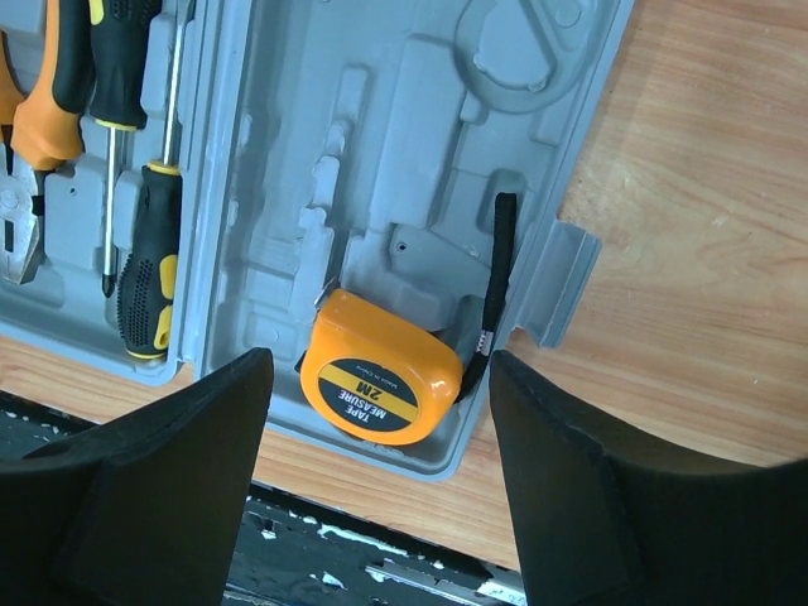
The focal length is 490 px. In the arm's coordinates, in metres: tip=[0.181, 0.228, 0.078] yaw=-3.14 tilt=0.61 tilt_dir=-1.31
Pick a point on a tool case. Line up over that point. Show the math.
Tool case: at (357, 131)
Spot straight below the gripper: (399, 326)
Gap right in the image ≈ -0.020 m
Gap up in the image ≈ 0.070 m
Image right, in the arm's axes = (cos(yaw), sin(yaw)) = (cos(-3.14), sin(-3.14)) = (-1.000, -0.002)
Image up, in the arm's axes = (-sin(yaw), cos(yaw)) = (0.002, -1.000)
Move = gap right * image right + gap up * image up = -0.020 * (-1.000, -0.002) + 0.070 * (0.002, -1.000) = (0.020, -0.070) m
New position = tip + move = (0.181, 0.228) + (0.020, -0.070) = (0.201, 0.158) m
Distance to move = sqrt(0.020^2 + (-0.070)^2) = 0.073 m
Lined up before moving (within 0.02 m)? 0.073 >= 0.02, so no
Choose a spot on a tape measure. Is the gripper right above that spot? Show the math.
Tape measure: at (380, 375)
Spot straight below the gripper: (399, 326)
Gap right in the image ≈ -0.006 m
Gap up in the image ≈ -0.017 m
Image right, in the arm's axes = (cos(yaw), sin(yaw)) = (cos(-3.14), sin(-3.14)) = (-1.000, -0.002)
Image up, in the arm's axes = (-sin(yaw), cos(yaw)) = (0.002, -1.000)
Move = gap right * image right + gap up * image up = -0.006 * (-1.000, -0.002) + (-0.017) * (0.002, -1.000) = (0.006, 0.017) m
New position = tip + move = (0.181, 0.228) + (0.006, 0.017) = (0.187, 0.245) m
Distance to move = sqrt(0.006^2 + 0.017^2) = 0.018 m
Lined up (within 0.02 m)? 0.018 < 0.02, so yes
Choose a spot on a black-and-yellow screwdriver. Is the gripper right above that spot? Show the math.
Black-and-yellow screwdriver: at (149, 270)
Spot straight below the gripper: (399, 326)
Gap right in the image ≈ -0.104 m
Gap up in the image ≈ 0.016 m
Image right, in the arm's axes = (cos(yaw), sin(yaw)) = (cos(-3.14), sin(-3.14)) = (-1.000, -0.002)
Image up, in the arm's axes = (-sin(yaw), cos(yaw)) = (0.002, -1.000)
Move = gap right * image right + gap up * image up = -0.104 * (-1.000, -0.002) + 0.016 * (0.002, -1.000) = (0.104, -0.016) m
New position = tip + move = (0.181, 0.228) + (0.104, -0.016) = (0.285, 0.212) m
Distance to move = sqrt(0.104^2 + (-0.016)^2) = 0.105 m
Lined up (within 0.02 m)? 0.105 >= 0.02, so no
